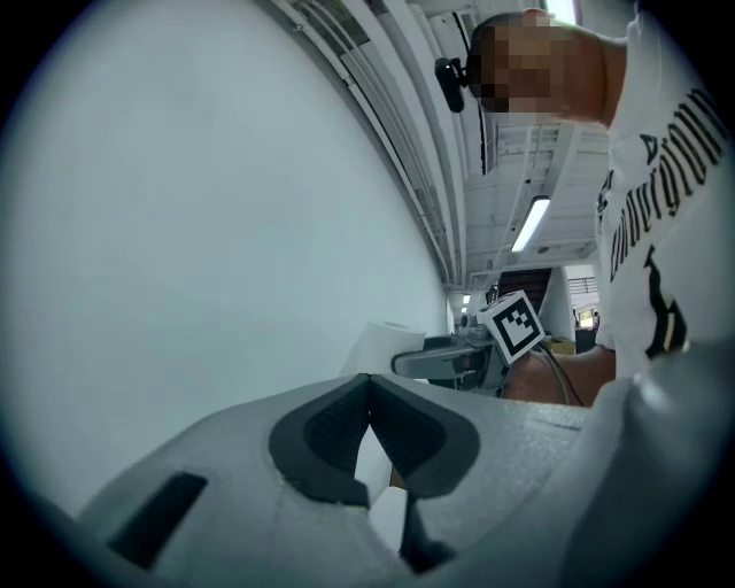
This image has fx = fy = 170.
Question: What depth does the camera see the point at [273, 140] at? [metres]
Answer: Approximately 0.348 meters.

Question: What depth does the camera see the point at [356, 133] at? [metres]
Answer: Approximately 0.766 meters.

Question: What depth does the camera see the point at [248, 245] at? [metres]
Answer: Approximately 0.312 meters.

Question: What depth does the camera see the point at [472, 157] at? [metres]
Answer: Approximately 1.076 meters.

